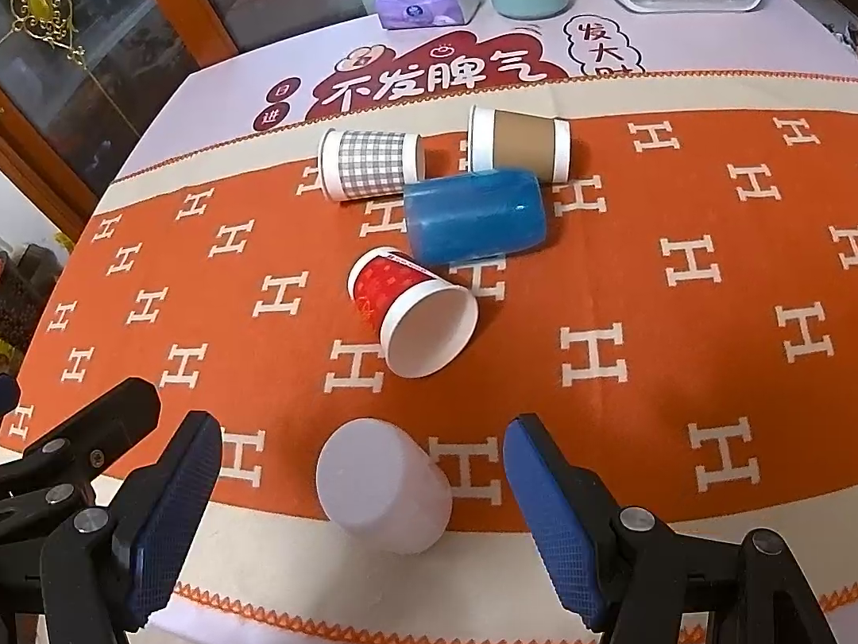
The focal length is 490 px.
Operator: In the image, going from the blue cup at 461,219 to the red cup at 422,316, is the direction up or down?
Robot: down
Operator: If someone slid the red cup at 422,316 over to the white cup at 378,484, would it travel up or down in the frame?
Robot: down
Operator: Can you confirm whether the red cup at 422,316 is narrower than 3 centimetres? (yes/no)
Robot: no
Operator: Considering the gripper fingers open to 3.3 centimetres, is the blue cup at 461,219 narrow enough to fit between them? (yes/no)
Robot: no
